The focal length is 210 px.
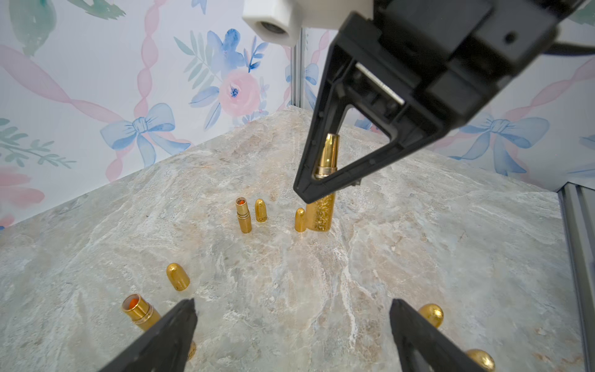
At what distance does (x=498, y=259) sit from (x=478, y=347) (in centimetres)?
14.5

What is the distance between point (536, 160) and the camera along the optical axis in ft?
1.477

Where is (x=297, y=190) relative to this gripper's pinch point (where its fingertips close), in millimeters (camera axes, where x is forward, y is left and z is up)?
(37, -3, 49)

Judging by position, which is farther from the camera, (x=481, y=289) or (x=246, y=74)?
(x=246, y=74)

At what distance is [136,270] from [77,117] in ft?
0.984

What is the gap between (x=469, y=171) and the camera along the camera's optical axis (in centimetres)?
46.8

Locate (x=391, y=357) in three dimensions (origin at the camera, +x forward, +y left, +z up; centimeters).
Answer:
(22.2, -10.5, -17.0)

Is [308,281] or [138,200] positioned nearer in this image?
[308,281]

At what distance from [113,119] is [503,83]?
56.5 cm

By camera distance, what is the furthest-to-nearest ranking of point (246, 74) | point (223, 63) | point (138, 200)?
point (246, 74) > point (223, 63) > point (138, 200)

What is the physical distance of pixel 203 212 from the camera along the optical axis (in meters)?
0.377

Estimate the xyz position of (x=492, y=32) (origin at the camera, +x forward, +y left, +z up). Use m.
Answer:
(0.062, -0.060, 0.044)

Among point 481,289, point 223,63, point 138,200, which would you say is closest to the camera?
point 481,289

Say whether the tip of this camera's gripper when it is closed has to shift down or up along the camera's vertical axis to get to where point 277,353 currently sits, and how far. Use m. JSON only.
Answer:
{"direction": "down", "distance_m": 0.117}

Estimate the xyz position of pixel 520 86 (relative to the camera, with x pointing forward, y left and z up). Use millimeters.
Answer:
(419, -456, 193)

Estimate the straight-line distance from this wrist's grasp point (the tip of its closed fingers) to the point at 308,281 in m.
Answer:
0.202

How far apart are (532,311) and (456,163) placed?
12.50 inches

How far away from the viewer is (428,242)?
1.092ft

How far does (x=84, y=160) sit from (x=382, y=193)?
59.1cm

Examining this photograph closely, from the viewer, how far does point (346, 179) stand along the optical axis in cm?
11.7

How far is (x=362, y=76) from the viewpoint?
3.89 inches

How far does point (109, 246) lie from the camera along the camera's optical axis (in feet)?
1.064

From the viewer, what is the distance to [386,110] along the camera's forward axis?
0.099 metres

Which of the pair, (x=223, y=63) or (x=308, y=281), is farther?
(x=223, y=63)

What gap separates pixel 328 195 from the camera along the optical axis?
0.126 meters

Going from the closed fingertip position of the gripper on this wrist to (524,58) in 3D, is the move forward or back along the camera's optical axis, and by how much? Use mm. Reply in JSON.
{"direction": "back", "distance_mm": 34}

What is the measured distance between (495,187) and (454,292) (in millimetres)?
288
